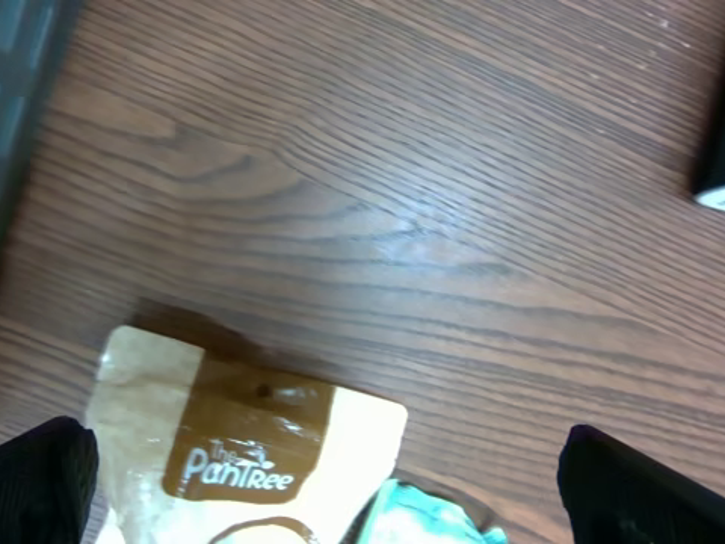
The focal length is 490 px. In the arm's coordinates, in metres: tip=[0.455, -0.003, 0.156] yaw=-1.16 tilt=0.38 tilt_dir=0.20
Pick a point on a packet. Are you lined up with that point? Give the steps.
Packet: pixel (248, 451)
Where the gripper would land: (293, 312)
Error right in the picture ≈ -0.022 m
Error up in the picture ≈ -0.060 m
Picture right, in the arm's axes = (cos(yaw), sin(yaw)) = (cos(-1.16), sin(-1.16)) = (0.399, -0.917)
Picture up, in the arm's axes = (-sin(yaw), cos(yaw)) = (0.917, 0.399)
Move = error right × picture right + error up × picture up = -0.022 × (0.399, -0.917) + (-0.060) × (0.917, 0.399) = (-0.064, -0.004) m
Goal = tip + move = (0.455, -0.003) + (-0.064, -0.004) = (0.391, -0.007) m
Length of the move = √((-0.064)² + (-0.004)²) = 0.064 m
Lined up (within 0.02 m)? 0.064 ≥ 0.02, so no
